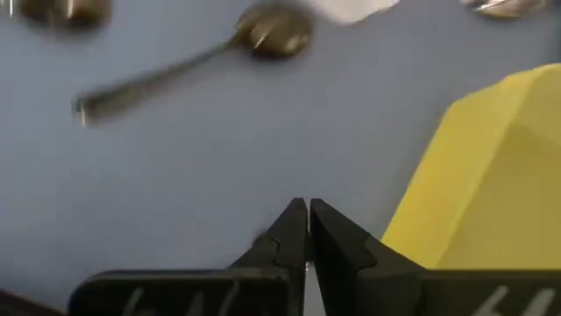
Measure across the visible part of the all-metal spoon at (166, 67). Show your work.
Physical span ≈ 16.7 cm
Opposite edges: (78, 98), (308, 19)
Span in pixels = √((308 − 78)² + (98 − 19)²) = 243 px
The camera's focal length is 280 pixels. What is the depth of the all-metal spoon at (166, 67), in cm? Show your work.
Depth = focal length × physical span ÷ span in pixels = 280 × 16.7 ÷ 243 = 19.2 cm
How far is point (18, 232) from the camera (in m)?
0.20
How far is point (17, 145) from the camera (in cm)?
19.1
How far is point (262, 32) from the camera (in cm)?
18.9
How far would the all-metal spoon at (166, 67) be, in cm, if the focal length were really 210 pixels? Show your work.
Depth = focal length × physical span ÷ span in pixels = 210 × 16.7 ÷ 243 = 14.4 cm
